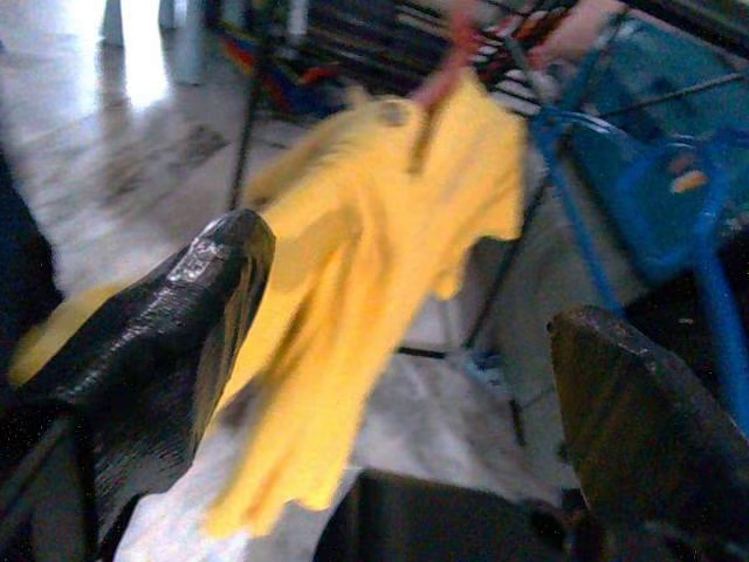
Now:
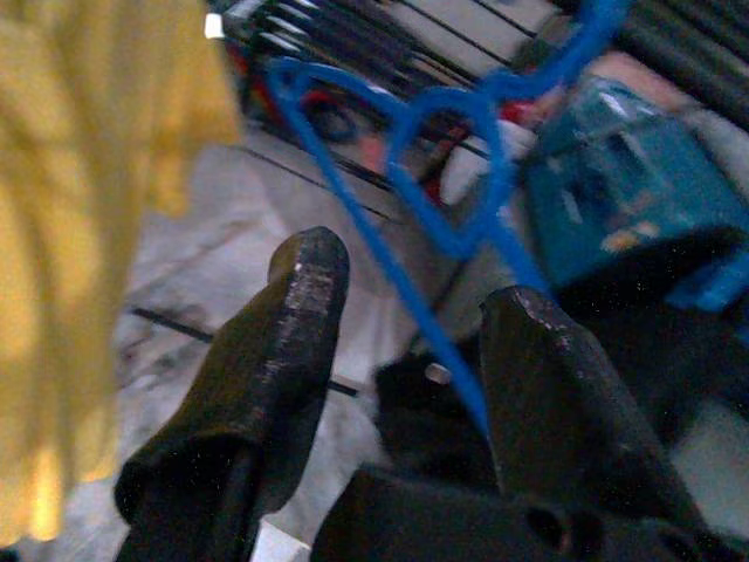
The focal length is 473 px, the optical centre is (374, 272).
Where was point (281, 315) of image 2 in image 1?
on the gripper
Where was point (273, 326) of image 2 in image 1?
on the gripper
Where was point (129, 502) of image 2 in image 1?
on the gripper
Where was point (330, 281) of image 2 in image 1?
on the gripper
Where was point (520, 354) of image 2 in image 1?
on the gripper
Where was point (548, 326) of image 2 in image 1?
on the gripper
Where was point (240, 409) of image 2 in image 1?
on the gripper
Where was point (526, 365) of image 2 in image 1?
on the gripper
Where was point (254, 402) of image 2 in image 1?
on the gripper
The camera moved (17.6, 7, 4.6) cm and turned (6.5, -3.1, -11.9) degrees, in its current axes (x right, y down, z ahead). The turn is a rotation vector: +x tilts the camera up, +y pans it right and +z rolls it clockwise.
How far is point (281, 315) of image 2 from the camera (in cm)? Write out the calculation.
Same point in image 1: it moves with the camera, so can't triangulate
Depth by eye ~ 6.6 cm
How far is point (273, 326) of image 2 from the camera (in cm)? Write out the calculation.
Same point in image 1: it moves with the camera, so can't triangulate
Depth by eye ~ 6.4 cm
